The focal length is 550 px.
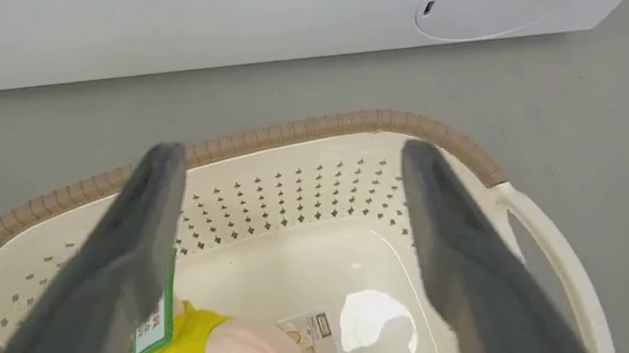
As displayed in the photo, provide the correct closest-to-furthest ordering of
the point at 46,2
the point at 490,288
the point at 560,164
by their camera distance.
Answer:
the point at 490,288 → the point at 46,2 → the point at 560,164

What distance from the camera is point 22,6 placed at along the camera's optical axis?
33.1 cm

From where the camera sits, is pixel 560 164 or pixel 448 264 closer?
pixel 448 264

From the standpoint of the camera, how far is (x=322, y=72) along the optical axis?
18.64 inches

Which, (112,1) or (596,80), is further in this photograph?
(596,80)

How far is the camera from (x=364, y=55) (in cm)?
47.9

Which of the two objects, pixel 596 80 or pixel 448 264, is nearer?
pixel 448 264

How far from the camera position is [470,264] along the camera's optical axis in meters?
0.077

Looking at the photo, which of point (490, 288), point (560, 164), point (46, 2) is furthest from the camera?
point (560, 164)

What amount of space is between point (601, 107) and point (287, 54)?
27.6cm

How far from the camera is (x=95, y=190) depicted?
281 millimetres

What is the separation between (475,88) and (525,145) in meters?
0.064

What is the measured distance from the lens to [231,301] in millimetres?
410

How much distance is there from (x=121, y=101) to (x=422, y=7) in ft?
0.859

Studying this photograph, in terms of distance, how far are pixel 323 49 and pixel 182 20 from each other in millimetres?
118

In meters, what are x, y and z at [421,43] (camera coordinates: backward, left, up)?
(-0.444, -0.087, 0.109)

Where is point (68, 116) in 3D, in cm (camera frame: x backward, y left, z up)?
(-45.9, 21.0, 5.1)

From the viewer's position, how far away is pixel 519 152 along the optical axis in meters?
0.458

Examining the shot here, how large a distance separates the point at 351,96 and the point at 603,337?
0.281 m

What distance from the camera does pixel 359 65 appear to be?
47.6 cm

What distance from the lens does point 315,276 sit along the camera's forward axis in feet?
1.371

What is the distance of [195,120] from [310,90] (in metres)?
0.101

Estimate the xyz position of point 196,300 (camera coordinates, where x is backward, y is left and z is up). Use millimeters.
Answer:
(-408, 87, -90)
